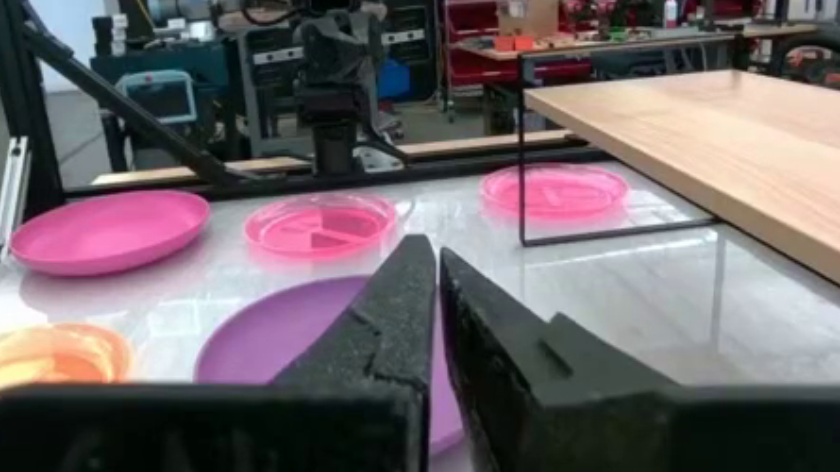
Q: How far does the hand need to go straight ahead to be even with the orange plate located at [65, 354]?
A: about 257 millimeters
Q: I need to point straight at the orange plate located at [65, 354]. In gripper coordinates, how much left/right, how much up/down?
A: 225 millimeters left; 229 millimeters down
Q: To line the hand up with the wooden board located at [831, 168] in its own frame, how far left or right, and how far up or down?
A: 214 millimeters right; 54 millimeters down
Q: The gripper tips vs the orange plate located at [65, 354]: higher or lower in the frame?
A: higher
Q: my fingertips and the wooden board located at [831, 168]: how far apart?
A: about 281 millimeters
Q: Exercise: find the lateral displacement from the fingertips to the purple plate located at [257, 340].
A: 87 millimeters left
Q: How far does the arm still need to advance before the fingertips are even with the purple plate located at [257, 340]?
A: about 255 millimeters
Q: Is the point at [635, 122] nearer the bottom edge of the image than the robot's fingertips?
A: no
